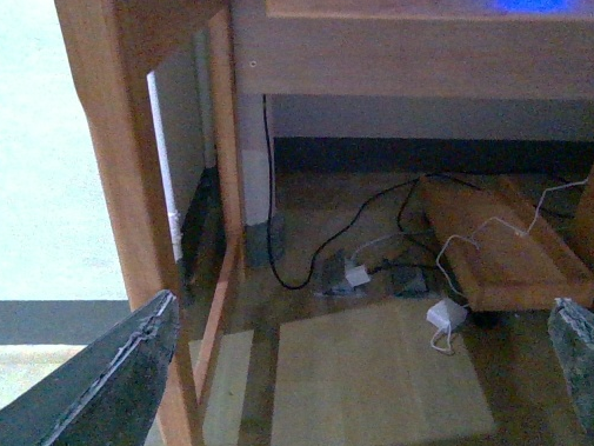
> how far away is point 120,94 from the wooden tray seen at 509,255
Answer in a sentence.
In the real scene, the wooden tray seen at 509,255 and point 120,94 are separated by 35.8 inches, point to point.
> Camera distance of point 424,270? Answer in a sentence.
Along the camera's viewing axis, point 424,270 is 45.5 inches out.
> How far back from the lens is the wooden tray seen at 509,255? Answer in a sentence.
Relative to the camera, the wooden tray seen at 509,255 sits at a depth of 39.4 inches.
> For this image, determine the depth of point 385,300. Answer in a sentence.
In this image, the depth of point 385,300 is roughly 42.7 inches.
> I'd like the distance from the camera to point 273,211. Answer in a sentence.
From the lens, point 273,211 is about 41.4 inches away.
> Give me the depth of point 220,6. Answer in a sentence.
From where the picture was taken, point 220,6 is about 24.7 inches away.
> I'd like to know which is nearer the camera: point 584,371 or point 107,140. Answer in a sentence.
Measured from the camera, the closer of point 584,371 and point 107,140 is point 584,371.
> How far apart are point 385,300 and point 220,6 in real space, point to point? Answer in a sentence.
From point 385,300 to point 220,6 it is 28.5 inches.
